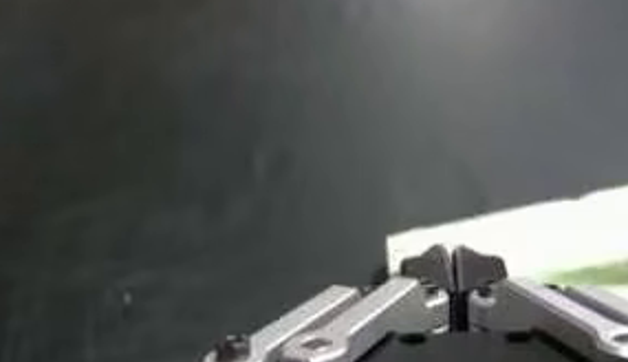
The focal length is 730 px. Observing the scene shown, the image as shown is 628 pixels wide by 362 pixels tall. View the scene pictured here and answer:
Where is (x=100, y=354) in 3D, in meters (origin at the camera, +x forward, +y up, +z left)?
(0.307, -0.066, 0.081)

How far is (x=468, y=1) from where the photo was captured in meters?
0.453

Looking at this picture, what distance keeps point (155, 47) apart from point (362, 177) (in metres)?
0.182

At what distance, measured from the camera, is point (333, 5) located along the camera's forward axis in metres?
0.472

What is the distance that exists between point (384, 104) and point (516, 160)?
0.082m

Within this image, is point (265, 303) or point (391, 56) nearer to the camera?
point (265, 303)

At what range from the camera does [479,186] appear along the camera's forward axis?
1.112 feet

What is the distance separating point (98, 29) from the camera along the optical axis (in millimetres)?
487

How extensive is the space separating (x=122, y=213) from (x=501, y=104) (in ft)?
0.647

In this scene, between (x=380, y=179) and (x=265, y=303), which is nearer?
(x=265, y=303)

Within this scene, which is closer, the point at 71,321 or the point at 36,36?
the point at 71,321

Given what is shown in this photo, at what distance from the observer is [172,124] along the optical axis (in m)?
0.405

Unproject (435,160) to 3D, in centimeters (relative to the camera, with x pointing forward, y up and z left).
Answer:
(35.5, 1.0, -6.0)

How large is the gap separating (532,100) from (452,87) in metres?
0.045

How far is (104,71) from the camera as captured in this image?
45.2cm

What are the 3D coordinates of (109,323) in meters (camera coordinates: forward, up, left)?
(0.317, -0.056, 0.081)

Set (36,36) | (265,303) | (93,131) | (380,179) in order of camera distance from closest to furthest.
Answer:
(265,303), (380,179), (93,131), (36,36)

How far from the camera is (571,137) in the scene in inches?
13.90

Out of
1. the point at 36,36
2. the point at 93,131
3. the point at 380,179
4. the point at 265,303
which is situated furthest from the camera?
the point at 36,36

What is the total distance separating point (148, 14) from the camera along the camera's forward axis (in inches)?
19.40

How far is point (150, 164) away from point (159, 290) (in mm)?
82

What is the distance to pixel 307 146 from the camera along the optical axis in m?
0.376

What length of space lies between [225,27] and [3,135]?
141 mm
